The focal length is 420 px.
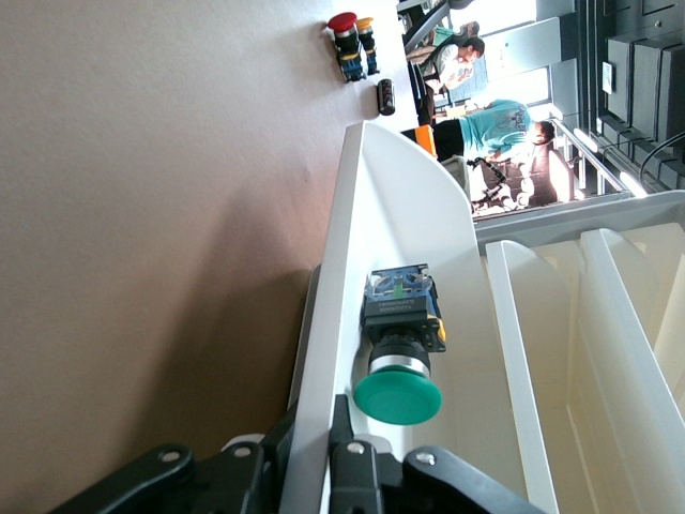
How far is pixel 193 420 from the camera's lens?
0.200m

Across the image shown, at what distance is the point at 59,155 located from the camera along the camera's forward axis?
155mm

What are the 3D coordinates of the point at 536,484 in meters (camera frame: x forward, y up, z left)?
(0.202, -0.109, -0.094)

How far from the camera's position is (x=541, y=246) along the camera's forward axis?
31.8 centimetres

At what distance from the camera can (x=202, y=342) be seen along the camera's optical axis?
215mm

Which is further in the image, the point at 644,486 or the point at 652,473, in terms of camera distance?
the point at 644,486

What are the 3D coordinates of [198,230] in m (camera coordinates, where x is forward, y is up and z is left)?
(0.225, 0.017, 0.080)

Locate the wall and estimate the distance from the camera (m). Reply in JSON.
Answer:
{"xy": [364, 268], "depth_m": 0.251}

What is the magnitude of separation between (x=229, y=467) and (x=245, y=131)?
0.777 feet

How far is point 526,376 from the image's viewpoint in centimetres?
23.7

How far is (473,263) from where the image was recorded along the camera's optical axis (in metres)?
0.314

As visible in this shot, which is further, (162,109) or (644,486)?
(644,486)

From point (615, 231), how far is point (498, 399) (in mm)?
153

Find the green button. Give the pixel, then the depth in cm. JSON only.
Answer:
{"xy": [399, 359], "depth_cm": 19.2}

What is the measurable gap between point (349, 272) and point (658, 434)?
0.610 ft

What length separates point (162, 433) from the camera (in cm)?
18.1

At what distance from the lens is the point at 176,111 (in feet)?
0.727

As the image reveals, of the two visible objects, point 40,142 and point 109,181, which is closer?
point 40,142

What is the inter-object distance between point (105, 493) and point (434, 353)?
25.2 centimetres
